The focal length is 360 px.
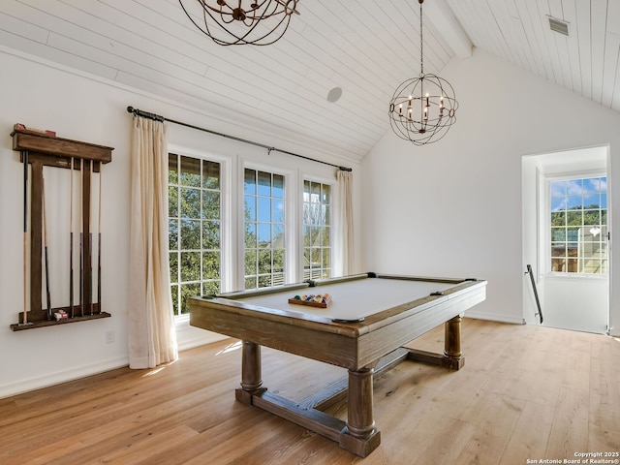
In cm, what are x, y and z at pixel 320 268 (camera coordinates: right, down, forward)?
(16, 58, 571)

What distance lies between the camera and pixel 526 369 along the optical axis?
3.19 metres

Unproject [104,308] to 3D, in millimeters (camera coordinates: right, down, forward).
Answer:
(-1842, 681, 3193)

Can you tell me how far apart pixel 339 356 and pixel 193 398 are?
1.51 metres

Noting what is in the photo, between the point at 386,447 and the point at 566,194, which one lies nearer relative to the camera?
the point at 386,447

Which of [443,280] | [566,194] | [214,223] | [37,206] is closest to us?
[37,206]

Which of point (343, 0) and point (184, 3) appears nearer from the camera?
point (184, 3)

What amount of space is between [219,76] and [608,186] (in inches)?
187

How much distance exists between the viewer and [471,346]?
387 cm

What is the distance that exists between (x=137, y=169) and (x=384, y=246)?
4131 millimetres

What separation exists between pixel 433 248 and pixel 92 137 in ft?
15.4

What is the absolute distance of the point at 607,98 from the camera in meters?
3.95

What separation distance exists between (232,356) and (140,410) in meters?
1.19

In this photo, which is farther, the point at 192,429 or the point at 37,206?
the point at 37,206

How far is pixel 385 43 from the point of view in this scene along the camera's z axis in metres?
4.46

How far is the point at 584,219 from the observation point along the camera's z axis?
5.57 m

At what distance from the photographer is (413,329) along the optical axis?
2.10m

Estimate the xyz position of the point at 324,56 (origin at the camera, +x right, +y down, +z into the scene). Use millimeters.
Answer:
(162, -2033, 4125)

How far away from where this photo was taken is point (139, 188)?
10.9 ft

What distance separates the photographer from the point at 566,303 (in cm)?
577

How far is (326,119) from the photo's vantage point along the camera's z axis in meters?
5.08

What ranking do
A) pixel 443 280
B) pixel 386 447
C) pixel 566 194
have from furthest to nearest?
pixel 566 194 → pixel 443 280 → pixel 386 447

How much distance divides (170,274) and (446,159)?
4239 mm
